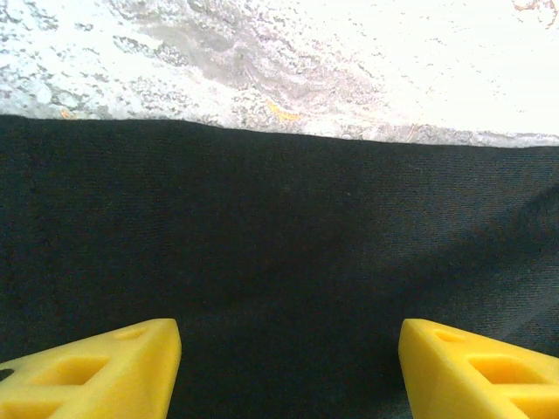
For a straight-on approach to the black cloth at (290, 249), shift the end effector 0 millimetres to the right and 20 millimetres up.
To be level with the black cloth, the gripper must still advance 14 millimetres.
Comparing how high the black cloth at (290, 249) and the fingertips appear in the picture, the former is higher.
